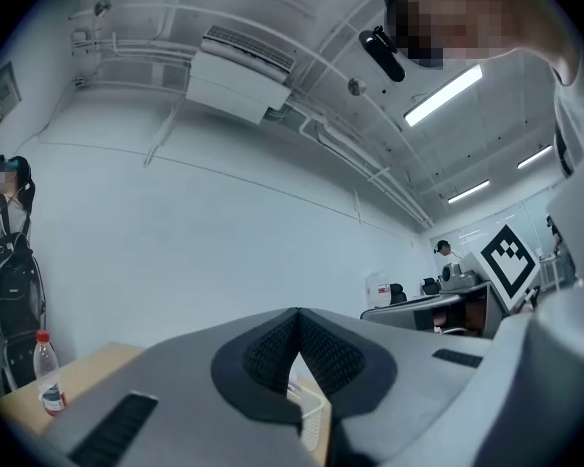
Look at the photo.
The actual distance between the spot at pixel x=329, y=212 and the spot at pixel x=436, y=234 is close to 4.60 m.
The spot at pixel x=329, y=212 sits 1.93 m from the camera.
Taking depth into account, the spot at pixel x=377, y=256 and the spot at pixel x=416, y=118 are 2.04 m apart.
